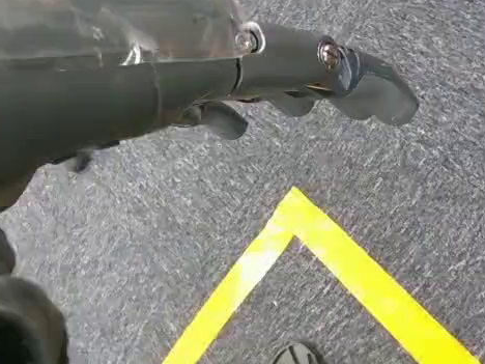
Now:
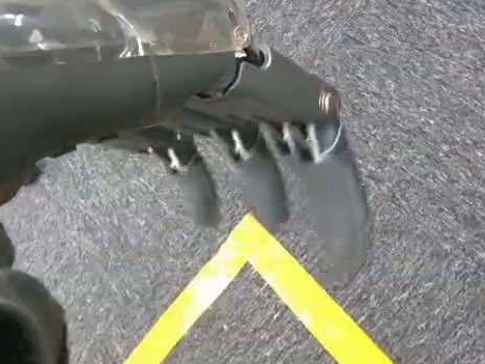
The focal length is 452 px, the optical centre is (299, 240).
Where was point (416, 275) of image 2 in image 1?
[473, 242]
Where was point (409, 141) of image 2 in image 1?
[461, 100]
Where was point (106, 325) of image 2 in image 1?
[159, 304]
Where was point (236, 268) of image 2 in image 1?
[284, 242]
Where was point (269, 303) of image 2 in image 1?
[319, 277]
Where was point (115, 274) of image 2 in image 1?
[165, 254]
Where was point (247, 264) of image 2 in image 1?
[294, 239]
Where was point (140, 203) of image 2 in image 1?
[185, 183]
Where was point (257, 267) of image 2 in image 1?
[305, 240]
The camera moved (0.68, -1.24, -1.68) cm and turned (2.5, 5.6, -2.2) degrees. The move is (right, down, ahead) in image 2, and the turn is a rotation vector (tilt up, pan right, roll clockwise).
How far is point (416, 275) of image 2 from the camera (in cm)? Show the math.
Same point in image 1: (473, 242)
Lens distortion: small
Corrected for the turn = (473, 242) rotated by (-2.5, -5.6, 2.2) degrees = (424, 267)
Parallax in x = 424 − 416 = 8 px, too small to triangulate
Depth ≈ 61.0 cm
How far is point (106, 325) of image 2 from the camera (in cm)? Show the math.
Same point in image 1: (159, 304)
Lens distortion: small
Corrected for the turn = (159, 304) rotated by (-2.5, -5.6, 2.2) degrees = (105, 320)
Parallax in y = 320 − 325 = -5 px, too small to triangulate
Depth ≈ 86.7 cm
